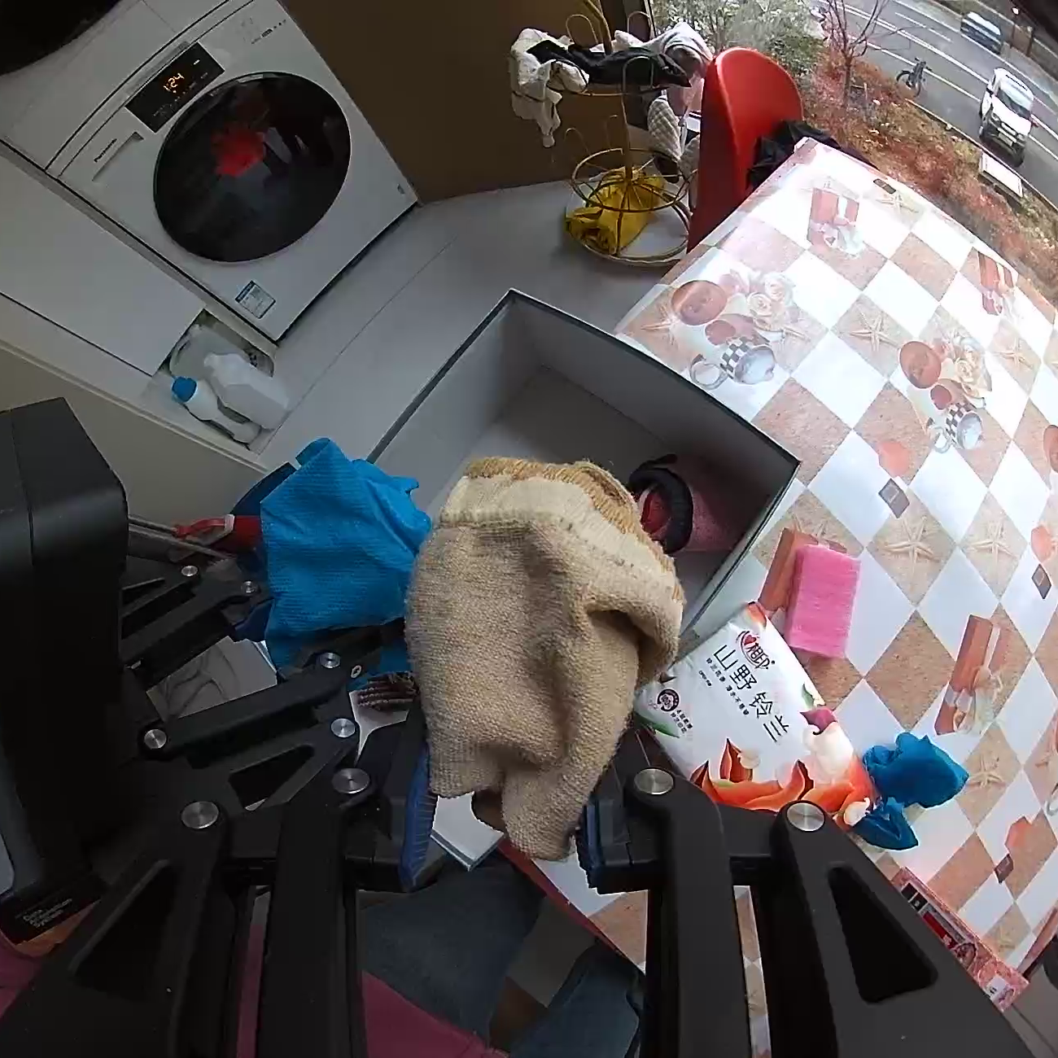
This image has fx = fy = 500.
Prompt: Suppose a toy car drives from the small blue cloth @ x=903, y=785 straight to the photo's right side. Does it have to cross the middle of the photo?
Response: no

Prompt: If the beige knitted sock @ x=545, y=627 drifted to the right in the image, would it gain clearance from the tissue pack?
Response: no

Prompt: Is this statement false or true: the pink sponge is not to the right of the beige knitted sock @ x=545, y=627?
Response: false

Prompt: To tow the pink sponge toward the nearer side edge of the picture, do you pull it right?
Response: yes

